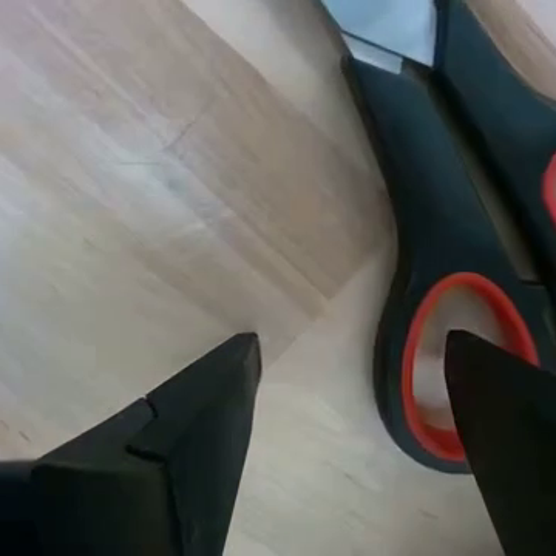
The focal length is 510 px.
Operator: i need the depth for the handle at pixel column 533, row 132
(A) 9.6 cm
(B) 15.2 cm
(C) 24.0 cm
Robot: A
Operator: Does the handle at pixel column 533, row 132 lie left or right of the jaws?
(A) left
(B) right
Robot: B
Operator: The handle at pixel column 533, row 132 relative to the end effector axis, up/down, as seen from the wrist camera?
(A) 4.8 cm down
(B) 4.8 cm up
Robot: B
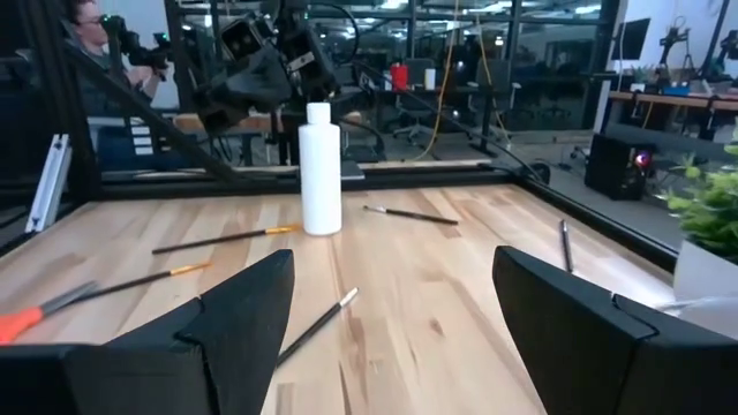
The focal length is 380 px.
Operator: i need the depth for the potted plant at pixel column 706, row 272
(A) 18.0 cm
(B) 29.4 cm
Robot: B
Operator: Does the potted plant at pixel column 706, row 272 lie left or right of the jaws?
(A) left
(B) right
Robot: B
Operator: The potted plant at pixel column 706, row 272 relative to the end effector axis, up/down, as seen from the wrist camera?
(A) 9.9 cm up
(B) 9.9 cm down
Robot: B
